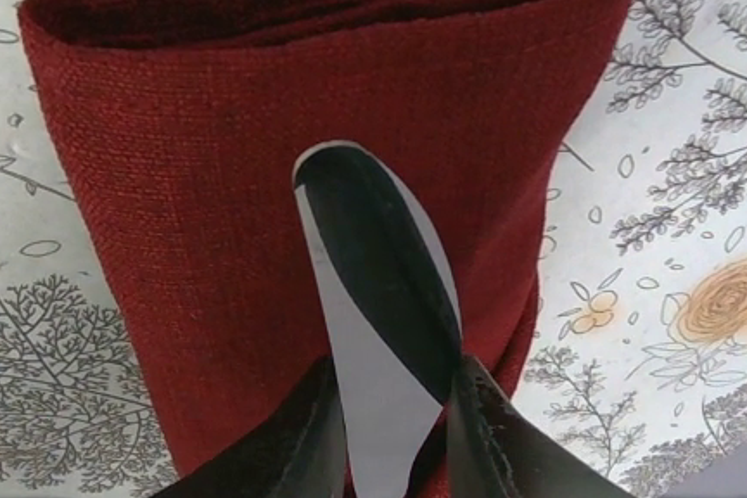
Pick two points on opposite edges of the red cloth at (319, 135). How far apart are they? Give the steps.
True size ≈ 8.4 cm
Edges: (78, 198), (606, 61)
Size in the image = √((606 - 78)² + (198 - 61)²) = 545 px
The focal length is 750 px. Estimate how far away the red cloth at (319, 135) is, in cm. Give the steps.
Distance from the camera = focal length · true size / size in the image = 750 · 8.4 / 545 = 11.6 cm
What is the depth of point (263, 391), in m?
0.154
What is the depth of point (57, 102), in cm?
10.1
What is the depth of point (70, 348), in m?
0.169
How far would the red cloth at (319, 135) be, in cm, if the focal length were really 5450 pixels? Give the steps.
Distance from the camera = focal length · true size / size in the image = 5450 · 8.4 / 545 = 84.0 cm
